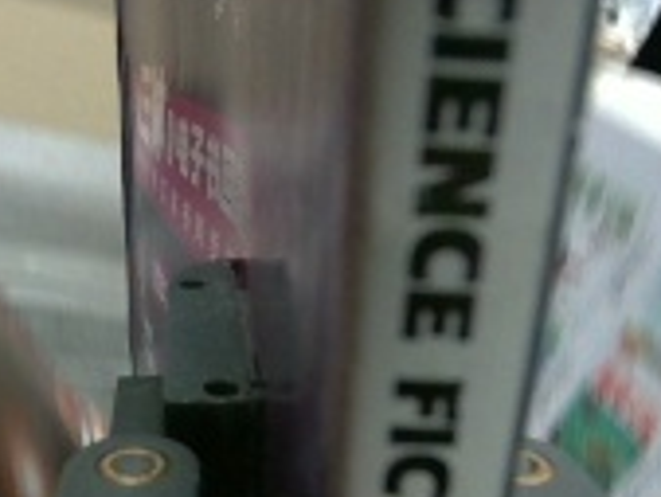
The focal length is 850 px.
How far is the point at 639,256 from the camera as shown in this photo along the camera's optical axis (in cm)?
21.3

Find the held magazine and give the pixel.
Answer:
(459, 287)

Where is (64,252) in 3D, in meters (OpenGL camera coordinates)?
(-0.581, -0.008, -1.790)

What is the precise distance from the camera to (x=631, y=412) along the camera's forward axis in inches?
8.38

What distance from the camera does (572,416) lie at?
0.226 metres

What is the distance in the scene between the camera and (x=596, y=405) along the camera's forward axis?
221mm

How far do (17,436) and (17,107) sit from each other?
4.399 ft

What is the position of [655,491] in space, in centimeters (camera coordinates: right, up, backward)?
(7.3, -5.6, -20.6)

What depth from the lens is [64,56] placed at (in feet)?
4.565

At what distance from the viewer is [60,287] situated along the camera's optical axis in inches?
65.82

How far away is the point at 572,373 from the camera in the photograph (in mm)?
227

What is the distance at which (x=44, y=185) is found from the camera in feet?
6.550

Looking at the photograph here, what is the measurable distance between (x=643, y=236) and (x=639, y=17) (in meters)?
1.760
